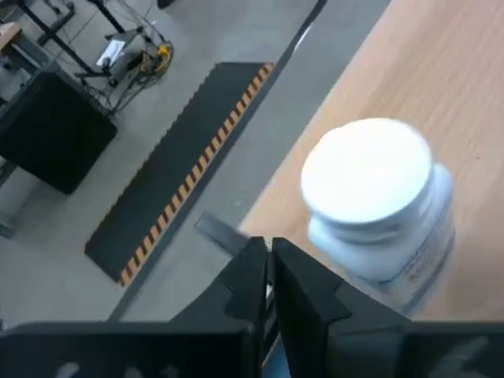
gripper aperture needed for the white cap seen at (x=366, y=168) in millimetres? 39 mm
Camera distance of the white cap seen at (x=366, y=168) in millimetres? 104 mm
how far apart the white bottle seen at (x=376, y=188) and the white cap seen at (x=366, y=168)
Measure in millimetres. 8 mm
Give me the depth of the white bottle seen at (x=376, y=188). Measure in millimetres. 99 mm
